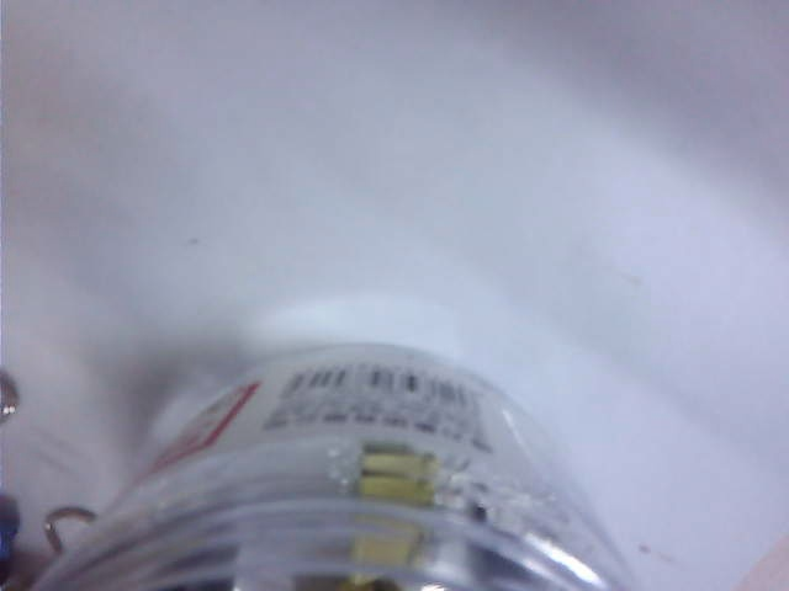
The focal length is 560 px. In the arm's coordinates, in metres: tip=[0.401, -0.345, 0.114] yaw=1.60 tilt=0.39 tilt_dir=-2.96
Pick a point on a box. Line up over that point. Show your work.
Box: at (369, 493)
Going straight down, the gripper lands at: (370, 454)
Offset right in the image ≈ 0.005 m
Offset up in the image ≈ 0.013 m (measured parallel to the ground, though from here the point appears below the landing spot)
Image right, in the arm's axes = (cos(yaw), sin(yaw)) = (cos(1.60), sin(1.60)) = (-0.029, 1.000)
Image up, in the arm's axes = (-sin(yaw), cos(yaw)) = (-1.000, -0.029)
Move = offset right * image right + offset up * image up = 0.005 * (-0.029, 1.000) + 0.013 * (-1.000, -0.029) = (-0.013, 0.005) m
New position = tip + move = (0.401, -0.345) + (-0.013, 0.005) = (0.388, -0.340) m
Distance to move = sqrt((-0.013)^2 + 0.005^2) = 0.014 m
Lined up to begin with (within 0.02 m)? 0.014 < 0.02, so yes
